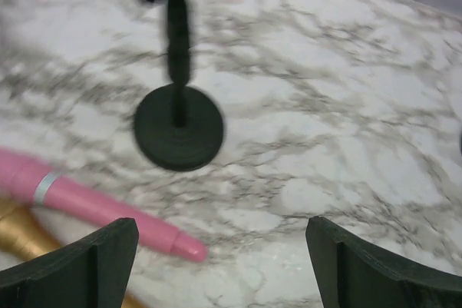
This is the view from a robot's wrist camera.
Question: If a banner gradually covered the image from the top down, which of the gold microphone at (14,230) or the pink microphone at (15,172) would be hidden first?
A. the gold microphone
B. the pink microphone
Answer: B. the pink microphone

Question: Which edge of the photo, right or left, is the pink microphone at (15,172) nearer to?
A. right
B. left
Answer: B. left

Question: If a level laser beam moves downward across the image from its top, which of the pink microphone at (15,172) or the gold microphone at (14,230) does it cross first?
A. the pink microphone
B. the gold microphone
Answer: A. the pink microphone

